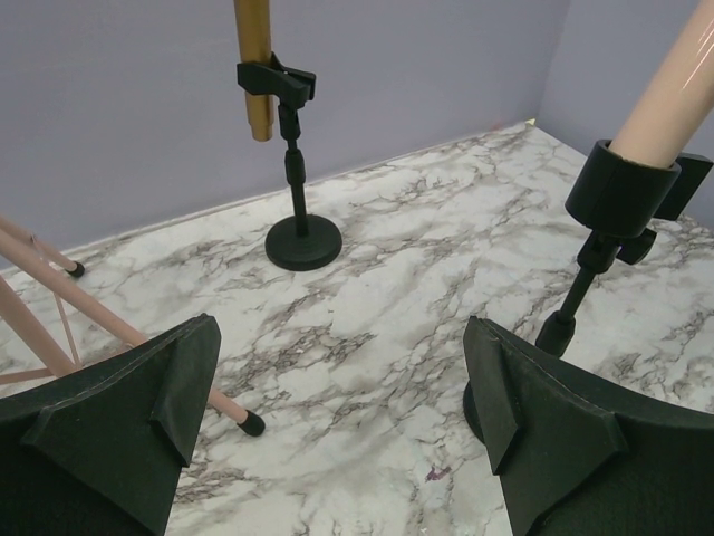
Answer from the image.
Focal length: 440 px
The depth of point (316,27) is 60 cm.
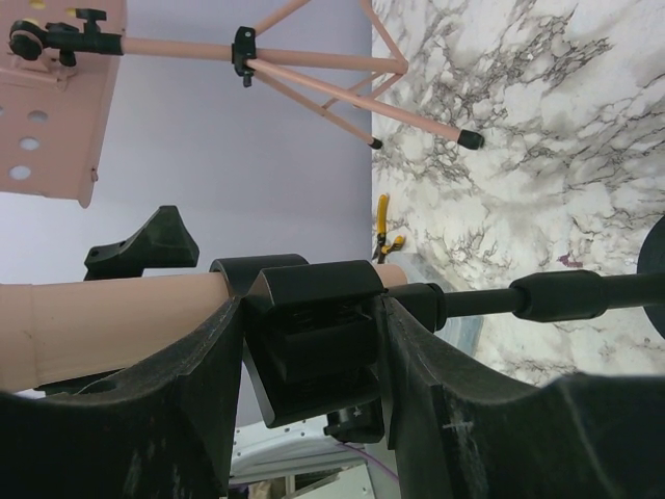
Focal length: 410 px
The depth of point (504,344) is 44 cm.
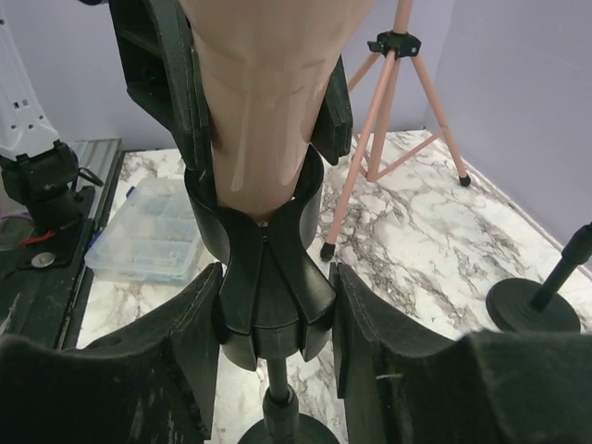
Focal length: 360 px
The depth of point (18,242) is 54 cm.
